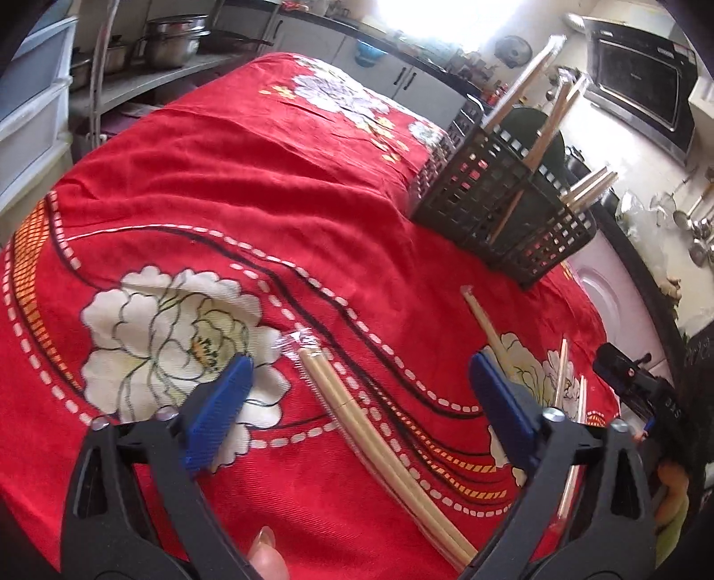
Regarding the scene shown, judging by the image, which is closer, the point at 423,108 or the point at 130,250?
the point at 130,250

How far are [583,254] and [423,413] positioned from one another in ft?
2.355

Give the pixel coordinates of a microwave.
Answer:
(643, 84)

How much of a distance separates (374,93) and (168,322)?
52.8 centimetres

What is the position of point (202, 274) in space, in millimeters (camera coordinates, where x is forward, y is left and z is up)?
(118, 74, 5)

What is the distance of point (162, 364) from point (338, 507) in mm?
92

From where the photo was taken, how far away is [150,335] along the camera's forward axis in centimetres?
9.1

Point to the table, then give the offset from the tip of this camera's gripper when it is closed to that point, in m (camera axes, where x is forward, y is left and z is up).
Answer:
(222,188), offset (0.024, 0.085, 0.097)

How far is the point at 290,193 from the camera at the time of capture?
17.5cm

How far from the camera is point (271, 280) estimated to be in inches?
5.36

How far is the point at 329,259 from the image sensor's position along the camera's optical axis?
0.164 metres

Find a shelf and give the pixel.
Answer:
(149, 80)

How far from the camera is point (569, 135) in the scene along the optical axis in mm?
1124

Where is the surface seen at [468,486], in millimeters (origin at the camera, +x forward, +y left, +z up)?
(111, -62, -111)

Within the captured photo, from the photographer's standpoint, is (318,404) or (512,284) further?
(512,284)

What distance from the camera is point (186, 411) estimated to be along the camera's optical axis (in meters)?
0.067

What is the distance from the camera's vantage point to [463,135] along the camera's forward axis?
18.6 cm

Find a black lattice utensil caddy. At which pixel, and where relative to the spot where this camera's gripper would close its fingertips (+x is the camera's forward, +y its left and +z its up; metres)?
(496, 200), offset (0.080, -0.122, 0.108)

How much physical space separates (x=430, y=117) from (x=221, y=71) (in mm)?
1203

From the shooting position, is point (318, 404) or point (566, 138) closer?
point (318, 404)

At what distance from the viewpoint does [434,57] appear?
141.7 centimetres
